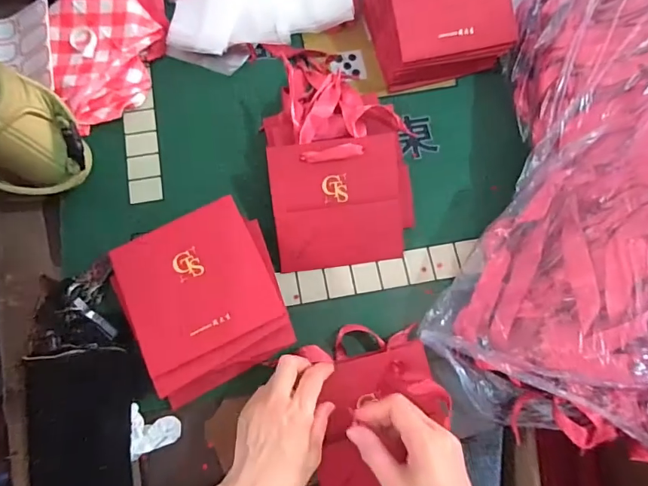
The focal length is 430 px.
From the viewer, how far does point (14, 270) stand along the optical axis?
0.476 m

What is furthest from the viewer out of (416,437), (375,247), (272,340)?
(375,247)

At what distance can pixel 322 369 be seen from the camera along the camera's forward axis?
41.6cm

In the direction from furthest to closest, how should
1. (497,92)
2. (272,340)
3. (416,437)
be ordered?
1. (497,92)
2. (272,340)
3. (416,437)

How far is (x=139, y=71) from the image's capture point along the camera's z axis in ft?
1.725

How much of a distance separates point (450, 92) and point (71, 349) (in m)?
0.534

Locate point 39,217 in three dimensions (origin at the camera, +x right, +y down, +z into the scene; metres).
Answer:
(-0.336, -0.030, 0.490)

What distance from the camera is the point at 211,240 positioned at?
43.9 cm

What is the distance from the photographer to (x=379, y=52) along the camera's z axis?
0.554 meters

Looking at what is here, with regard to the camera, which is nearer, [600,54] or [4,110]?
[4,110]

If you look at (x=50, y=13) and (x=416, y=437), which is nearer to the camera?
(x=416, y=437)

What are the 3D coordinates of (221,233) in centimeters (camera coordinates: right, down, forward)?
(-10.7, -1.0, 44.1)

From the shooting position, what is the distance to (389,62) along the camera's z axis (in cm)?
53.1

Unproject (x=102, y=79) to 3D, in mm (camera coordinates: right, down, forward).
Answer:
(-268, -197, 506)

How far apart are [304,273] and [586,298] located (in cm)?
27.5

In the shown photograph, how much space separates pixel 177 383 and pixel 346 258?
0.221 m

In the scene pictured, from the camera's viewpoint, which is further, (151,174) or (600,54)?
(151,174)

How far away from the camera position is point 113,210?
0.499 metres

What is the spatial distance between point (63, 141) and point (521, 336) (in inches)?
20.02

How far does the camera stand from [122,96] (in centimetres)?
52.1

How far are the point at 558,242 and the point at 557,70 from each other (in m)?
0.188

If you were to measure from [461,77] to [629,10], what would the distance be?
0.173m

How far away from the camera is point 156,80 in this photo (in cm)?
54.5
